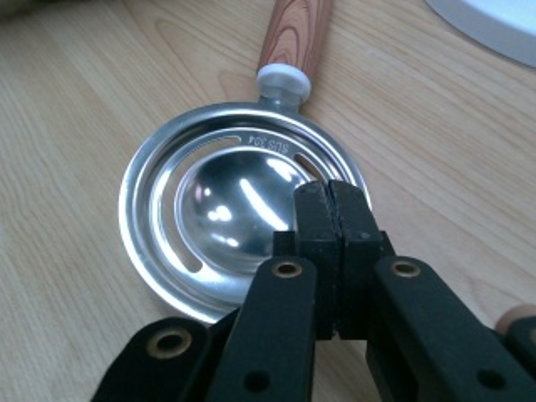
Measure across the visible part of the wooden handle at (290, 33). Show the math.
Real size ≈ 2.2 cm
Edges: (268, 28), (322, 40)
Size in pixels = sqrt((322 - 268)^2 + (40 - 28)^2) = 55 px
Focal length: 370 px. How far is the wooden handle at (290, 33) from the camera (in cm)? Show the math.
Distance = focal length * real size / size in pixels = 370 * 2.2 / 55 = 14.8 cm
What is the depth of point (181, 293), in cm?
9.2
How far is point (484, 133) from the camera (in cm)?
12.6
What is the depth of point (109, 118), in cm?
15.5
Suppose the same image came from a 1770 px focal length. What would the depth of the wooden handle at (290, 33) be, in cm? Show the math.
Distance = focal length * real size / size in pixels = 1770 * 2.2 / 55 = 70.8 cm
